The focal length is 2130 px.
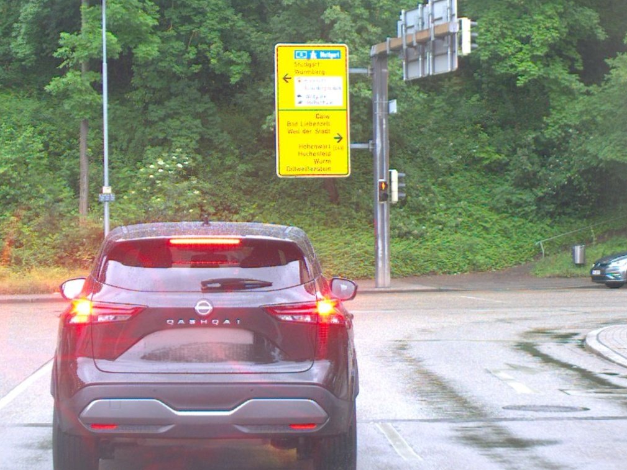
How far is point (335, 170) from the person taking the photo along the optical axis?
2236 inches

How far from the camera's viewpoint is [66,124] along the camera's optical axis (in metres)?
64.0

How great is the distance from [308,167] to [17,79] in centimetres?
1707

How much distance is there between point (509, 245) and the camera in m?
63.5

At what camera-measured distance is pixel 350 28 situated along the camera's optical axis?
204 feet

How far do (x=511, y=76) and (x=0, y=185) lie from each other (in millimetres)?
17295

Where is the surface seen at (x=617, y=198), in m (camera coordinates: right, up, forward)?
(9.44, 1.13, 66.53)

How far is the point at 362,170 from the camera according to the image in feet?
187

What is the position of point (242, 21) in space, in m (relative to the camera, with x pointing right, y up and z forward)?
(-2.08, 6.18, 62.04)

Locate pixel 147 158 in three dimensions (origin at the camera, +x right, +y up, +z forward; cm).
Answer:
(-494, 228, 6330)

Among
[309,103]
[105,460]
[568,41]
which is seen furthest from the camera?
[568,41]

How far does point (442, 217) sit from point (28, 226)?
12.5 meters

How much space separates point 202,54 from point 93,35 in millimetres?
3584

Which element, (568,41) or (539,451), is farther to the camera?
(568,41)

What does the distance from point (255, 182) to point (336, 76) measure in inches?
283

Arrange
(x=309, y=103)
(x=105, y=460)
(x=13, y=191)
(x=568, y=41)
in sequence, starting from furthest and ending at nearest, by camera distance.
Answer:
(x=568, y=41) → (x=13, y=191) → (x=309, y=103) → (x=105, y=460)

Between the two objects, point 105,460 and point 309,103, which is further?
point 309,103

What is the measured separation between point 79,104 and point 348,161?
15761 millimetres

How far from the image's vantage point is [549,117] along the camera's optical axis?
223 feet

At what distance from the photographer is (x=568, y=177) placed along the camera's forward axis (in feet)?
214

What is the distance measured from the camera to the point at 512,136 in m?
66.7

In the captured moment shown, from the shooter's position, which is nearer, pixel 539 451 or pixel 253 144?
pixel 539 451

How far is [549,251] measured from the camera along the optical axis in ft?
209
